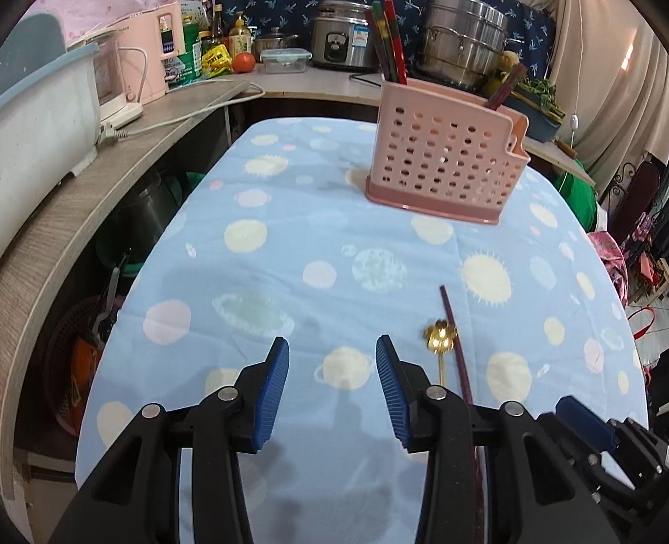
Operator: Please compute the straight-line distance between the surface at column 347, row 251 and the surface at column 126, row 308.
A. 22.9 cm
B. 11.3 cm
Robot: A.
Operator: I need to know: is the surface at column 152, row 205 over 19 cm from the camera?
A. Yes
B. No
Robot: A.
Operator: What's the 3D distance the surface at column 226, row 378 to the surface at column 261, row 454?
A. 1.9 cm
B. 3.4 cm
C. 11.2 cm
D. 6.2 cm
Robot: D.
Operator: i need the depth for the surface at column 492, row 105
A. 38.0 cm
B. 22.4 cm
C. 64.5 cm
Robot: B.
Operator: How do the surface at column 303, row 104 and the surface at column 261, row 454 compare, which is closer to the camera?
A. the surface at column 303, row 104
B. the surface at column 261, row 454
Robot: B.
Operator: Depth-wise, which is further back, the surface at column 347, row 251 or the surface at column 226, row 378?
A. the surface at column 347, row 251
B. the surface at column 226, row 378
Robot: A.
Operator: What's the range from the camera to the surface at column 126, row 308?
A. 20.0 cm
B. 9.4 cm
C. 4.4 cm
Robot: A.
